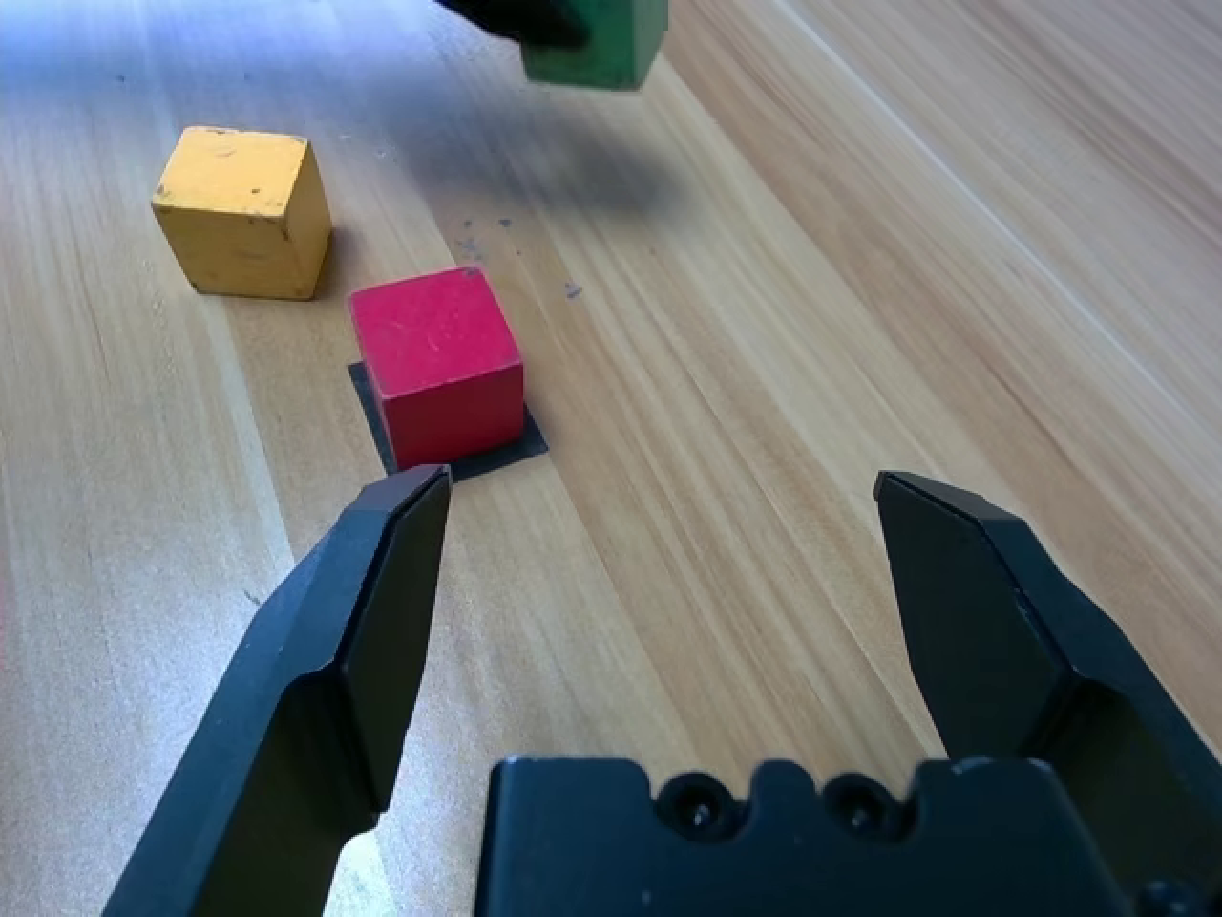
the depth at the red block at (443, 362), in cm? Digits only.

20.5

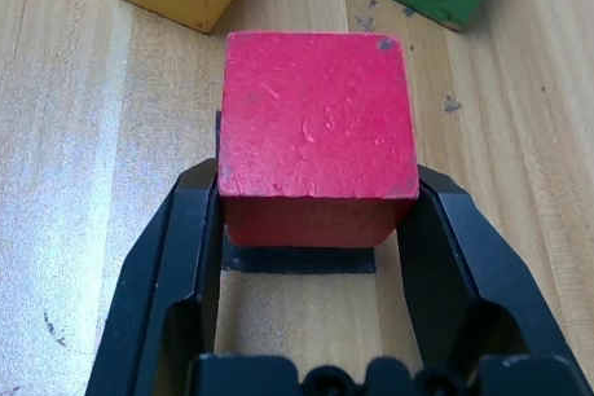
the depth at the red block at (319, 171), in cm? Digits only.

10.4

